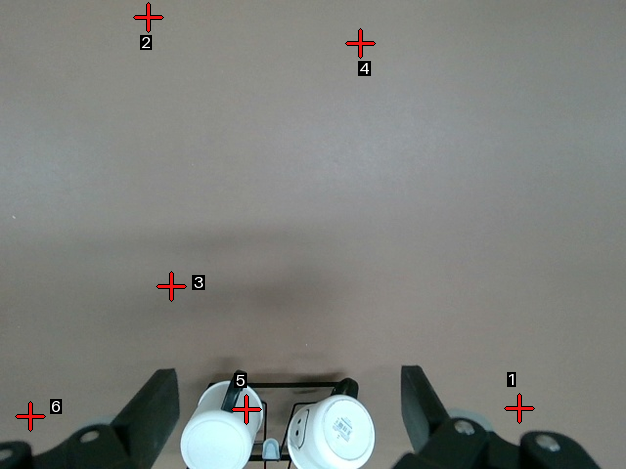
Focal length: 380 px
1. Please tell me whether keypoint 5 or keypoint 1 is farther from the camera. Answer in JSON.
{"value": "keypoint 1"}
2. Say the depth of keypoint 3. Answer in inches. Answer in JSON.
{"value_in": 22.9}
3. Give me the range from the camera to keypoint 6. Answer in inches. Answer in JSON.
{"value_in": 23.7}
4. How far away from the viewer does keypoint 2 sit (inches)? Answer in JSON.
{"value_in": 20.7}
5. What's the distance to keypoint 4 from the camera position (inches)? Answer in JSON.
{"value_in": 21.1}
